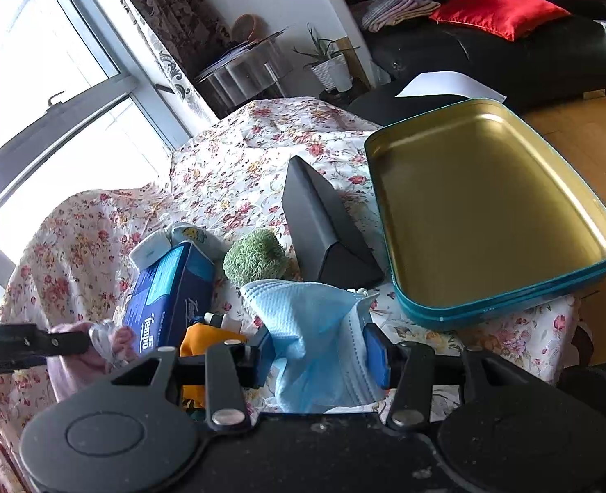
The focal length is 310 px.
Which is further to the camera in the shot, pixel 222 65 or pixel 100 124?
pixel 100 124

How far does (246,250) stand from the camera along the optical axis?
0.268m

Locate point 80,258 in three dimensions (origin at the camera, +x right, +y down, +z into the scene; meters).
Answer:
(-0.398, 0.017, 0.440)

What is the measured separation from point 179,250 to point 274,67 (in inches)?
30.91

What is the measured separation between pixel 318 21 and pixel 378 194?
3.343 ft

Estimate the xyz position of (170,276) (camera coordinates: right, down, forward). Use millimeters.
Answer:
(-135, 30, 292)

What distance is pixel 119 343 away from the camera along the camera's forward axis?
0.635 ft

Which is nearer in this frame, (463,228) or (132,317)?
(463,228)

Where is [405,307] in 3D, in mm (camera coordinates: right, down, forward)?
(70, 42, 199)

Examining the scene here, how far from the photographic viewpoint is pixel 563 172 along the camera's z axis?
20.6 cm

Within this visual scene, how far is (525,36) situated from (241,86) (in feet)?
3.046

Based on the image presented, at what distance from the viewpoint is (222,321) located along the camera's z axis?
0.238 meters

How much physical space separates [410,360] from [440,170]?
0.949 ft

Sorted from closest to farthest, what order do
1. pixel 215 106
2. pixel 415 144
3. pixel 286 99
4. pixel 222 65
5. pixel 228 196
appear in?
pixel 415 144
pixel 228 196
pixel 286 99
pixel 222 65
pixel 215 106

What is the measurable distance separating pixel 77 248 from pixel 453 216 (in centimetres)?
58.3

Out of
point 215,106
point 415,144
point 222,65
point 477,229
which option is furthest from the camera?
point 215,106

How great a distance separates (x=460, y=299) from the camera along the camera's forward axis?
0.696 ft

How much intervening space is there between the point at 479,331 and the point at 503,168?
187mm

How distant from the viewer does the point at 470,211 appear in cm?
26.3

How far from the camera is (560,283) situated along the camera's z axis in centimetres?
14.9

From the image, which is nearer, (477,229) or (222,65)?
(477,229)

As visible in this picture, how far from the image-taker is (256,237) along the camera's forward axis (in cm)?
27.3

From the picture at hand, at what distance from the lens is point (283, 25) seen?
3.141 ft
